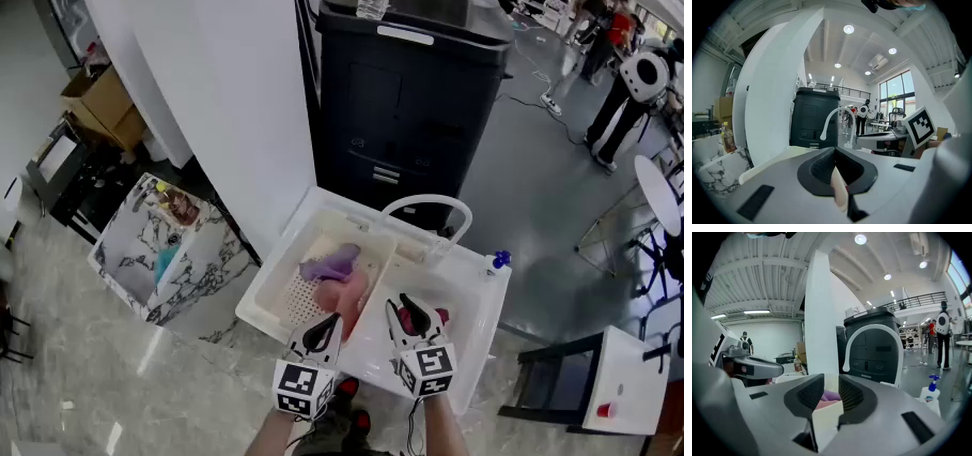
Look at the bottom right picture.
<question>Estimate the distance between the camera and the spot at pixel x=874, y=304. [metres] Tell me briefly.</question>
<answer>4.41 m.</answer>
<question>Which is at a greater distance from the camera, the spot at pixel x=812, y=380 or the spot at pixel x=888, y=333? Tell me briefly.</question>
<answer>the spot at pixel x=888, y=333</answer>
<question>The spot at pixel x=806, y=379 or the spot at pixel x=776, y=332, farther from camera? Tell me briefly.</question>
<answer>I'd go with the spot at pixel x=776, y=332.</answer>
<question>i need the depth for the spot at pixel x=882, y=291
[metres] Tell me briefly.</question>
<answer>Roughly 3.53 m.</answer>
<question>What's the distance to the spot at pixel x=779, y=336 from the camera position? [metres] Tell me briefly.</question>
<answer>The spot at pixel x=779, y=336 sits about 3.03 m away.</answer>
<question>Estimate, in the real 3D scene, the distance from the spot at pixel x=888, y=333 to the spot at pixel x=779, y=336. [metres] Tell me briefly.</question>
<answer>It comes to 4.24 m.</answer>
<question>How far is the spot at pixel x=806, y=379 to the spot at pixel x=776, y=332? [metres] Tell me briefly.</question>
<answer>4.21 m</answer>
